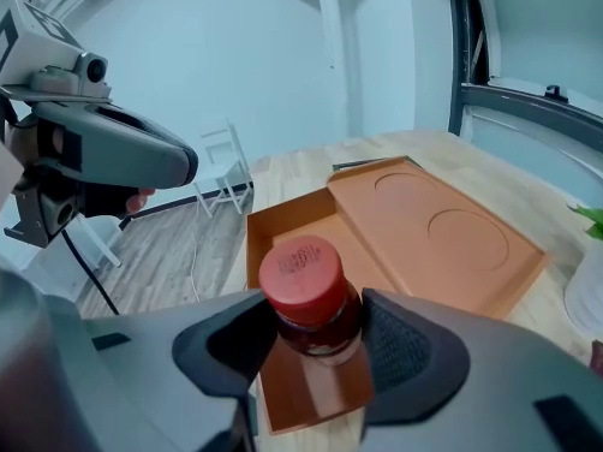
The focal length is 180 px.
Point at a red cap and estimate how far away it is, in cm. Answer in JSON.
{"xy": [302, 279], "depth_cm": 7.1}
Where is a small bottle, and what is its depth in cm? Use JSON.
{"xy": [318, 308], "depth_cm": 6.7}
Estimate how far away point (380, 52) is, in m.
0.918
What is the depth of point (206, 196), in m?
1.983
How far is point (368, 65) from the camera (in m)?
1.132
